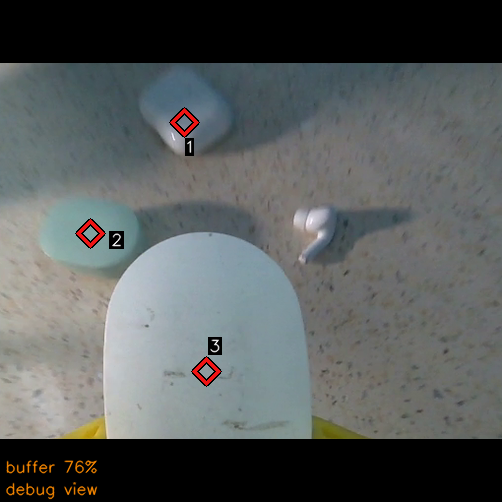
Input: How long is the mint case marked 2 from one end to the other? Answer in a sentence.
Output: End to end, the mint case marked 2 spans about 5.7 cm.
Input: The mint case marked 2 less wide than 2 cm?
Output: No.
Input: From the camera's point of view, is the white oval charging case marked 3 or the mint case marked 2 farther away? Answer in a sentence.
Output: Depth comparison of the mint case marked 2 and the white oval charging case marked 3: the farther is the mint case.
